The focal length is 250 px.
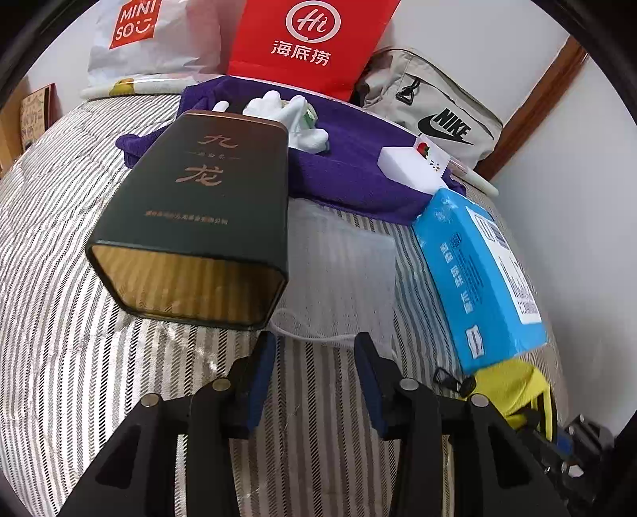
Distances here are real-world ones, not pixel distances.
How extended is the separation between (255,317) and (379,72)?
1.554 feet

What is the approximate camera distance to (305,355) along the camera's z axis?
12.8 centimetres

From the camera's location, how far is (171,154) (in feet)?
0.29

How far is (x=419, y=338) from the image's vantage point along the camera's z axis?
0.16 meters

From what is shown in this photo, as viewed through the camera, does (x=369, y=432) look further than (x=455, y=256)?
No

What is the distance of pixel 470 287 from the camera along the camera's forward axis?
0.512 ft

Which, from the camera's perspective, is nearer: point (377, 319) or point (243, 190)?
point (243, 190)

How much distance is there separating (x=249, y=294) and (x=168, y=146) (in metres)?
0.08

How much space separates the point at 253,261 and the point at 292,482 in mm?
107

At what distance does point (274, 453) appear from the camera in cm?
9.5

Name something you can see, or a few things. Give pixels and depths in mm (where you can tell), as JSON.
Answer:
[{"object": "white sponge block", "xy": [406, 167], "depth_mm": 233}, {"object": "translucent mesh pouch", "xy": [339, 255]}, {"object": "dark green tin box", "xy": [199, 207], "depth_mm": 78}, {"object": "purple towel", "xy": [350, 167], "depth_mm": 179}]

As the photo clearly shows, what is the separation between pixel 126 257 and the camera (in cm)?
6.5

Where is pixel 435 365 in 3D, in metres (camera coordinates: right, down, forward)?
(0.087, 0.064, 0.153)

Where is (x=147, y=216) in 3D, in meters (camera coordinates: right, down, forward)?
(-0.058, -0.021, 0.069)

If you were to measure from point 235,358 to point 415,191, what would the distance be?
197 millimetres

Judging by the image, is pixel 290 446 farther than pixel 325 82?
No

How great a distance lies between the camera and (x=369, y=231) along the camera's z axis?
0.20 meters

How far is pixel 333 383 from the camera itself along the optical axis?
0.12 metres
